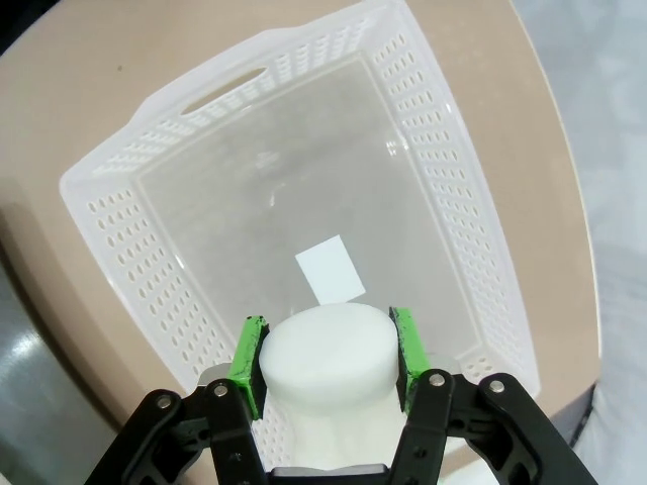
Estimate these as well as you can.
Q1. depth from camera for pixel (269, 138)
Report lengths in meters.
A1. Approximately 0.244m.

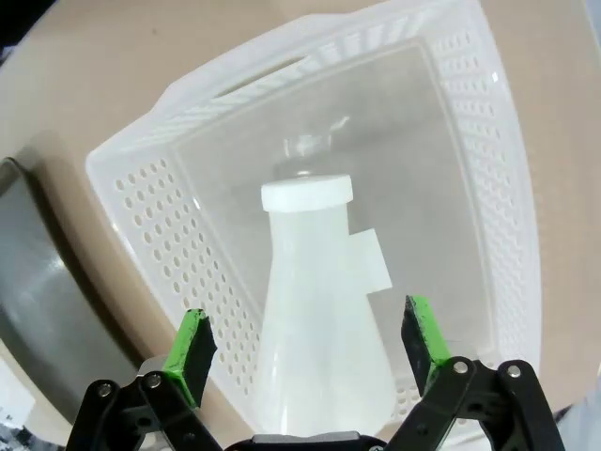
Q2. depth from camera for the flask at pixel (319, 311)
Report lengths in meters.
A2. Approximately 0.194m.

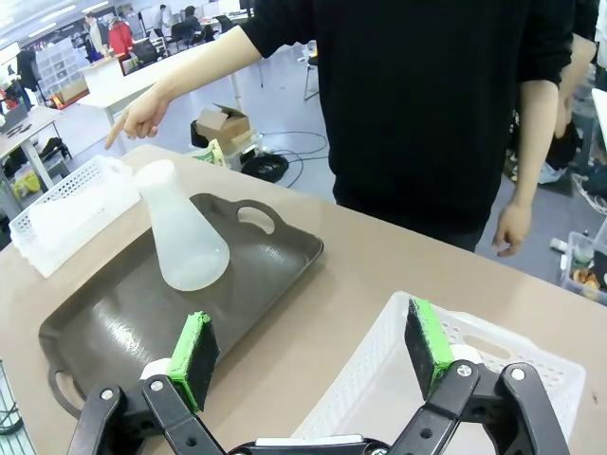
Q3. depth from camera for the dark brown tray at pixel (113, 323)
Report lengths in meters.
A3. Approximately 0.436m.

